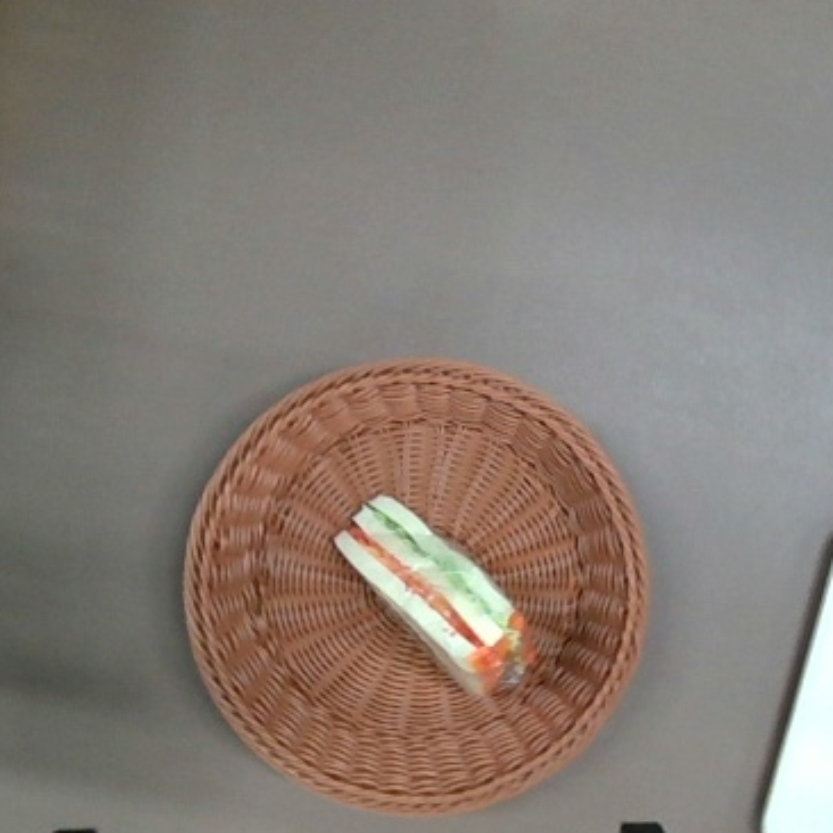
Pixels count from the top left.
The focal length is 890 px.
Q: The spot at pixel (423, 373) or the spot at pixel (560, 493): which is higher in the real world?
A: the spot at pixel (423, 373)
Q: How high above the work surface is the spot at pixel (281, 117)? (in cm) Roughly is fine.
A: 0 cm
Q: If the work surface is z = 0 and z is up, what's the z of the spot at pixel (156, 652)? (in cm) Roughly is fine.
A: 0 cm
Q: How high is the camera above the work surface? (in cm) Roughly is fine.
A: 60 cm
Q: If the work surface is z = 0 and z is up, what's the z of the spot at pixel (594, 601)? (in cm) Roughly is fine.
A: 3 cm
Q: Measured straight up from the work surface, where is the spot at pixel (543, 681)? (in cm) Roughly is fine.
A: 2 cm
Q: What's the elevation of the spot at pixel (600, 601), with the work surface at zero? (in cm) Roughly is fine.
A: 3 cm
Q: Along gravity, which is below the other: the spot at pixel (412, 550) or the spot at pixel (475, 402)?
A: the spot at pixel (475, 402)
